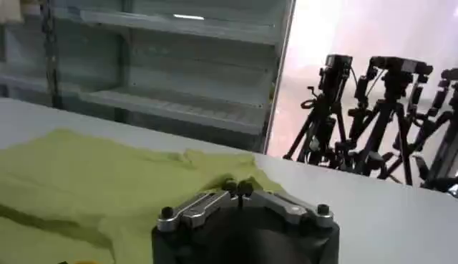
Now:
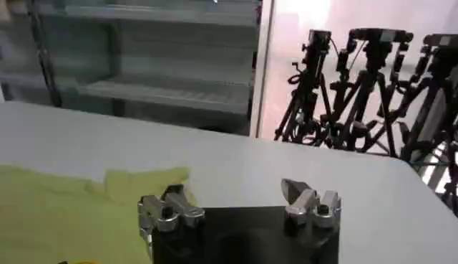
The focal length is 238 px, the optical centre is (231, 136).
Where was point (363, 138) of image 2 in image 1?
[378, 170]
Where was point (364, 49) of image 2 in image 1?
[382, 79]
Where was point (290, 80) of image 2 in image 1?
[304, 105]
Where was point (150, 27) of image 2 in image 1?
[163, 41]
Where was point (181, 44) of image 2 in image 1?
[193, 60]
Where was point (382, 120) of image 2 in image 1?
[398, 152]
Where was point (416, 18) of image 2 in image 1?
[430, 53]
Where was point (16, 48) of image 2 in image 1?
[23, 52]
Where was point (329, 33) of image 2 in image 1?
[351, 58]
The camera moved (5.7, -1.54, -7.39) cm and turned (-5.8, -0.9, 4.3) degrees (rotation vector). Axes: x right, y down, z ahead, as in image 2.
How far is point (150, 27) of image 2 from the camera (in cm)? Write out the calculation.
Match in image 1: (163, 41)
Lens distortion: small
Without the rotation = (163, 41) rotated by (5.8, 0.9, -4.3) degrees = (156, 18)
Shift in y = 18 - 27 = -9 px, too small to triangulate
Depth ≈ 137.2 cm
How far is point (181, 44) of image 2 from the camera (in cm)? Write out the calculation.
Match in image 1: (193, 60)
Lens distortion: small
Without the rotation = (193, 60) rotated by (5.8, 0.9, -4.3) degrees = (189, 36)
Shift in x = 189 - 181 = 8 px, too small to triangulate
Depth ≈ 137.0 cm
